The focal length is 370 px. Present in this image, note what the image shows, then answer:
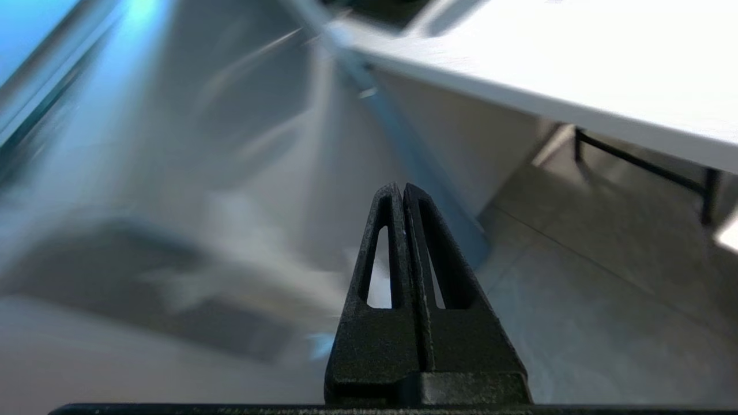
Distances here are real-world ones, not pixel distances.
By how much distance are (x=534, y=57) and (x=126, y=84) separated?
580 mm

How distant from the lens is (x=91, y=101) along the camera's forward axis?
1.787 ft

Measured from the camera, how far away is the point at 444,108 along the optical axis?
0.963 meters

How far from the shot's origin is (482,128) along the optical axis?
1.096 metres

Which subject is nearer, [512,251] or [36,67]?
[36,67]

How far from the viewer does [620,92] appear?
0.397 m

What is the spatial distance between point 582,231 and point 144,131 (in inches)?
46.55

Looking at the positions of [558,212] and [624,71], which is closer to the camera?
[624,71]

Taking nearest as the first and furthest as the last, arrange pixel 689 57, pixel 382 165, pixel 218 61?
pixel 689 57 < pixel 218 61 < pixel 382 165

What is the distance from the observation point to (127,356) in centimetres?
78.4

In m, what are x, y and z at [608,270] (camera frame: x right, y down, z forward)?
(0.687, 0.187, 1.067)

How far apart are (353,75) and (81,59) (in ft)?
1.403

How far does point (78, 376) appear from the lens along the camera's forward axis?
0.744 metres

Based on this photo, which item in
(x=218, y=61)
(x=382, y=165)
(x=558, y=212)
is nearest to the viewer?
(x=218, y=61)

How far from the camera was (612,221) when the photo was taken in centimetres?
113.0

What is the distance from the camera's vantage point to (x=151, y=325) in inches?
29.61

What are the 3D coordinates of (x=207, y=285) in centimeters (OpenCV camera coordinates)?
(-33.4, 16.3, 77.0)

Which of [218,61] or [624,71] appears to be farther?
[218,61]

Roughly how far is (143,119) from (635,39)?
2.225 feet

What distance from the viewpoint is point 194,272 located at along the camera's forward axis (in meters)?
0.742

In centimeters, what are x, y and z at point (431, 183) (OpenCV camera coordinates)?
(16.1, -6.0, 98.0)

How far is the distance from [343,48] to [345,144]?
182 mm

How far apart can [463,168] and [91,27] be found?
91.2 cm
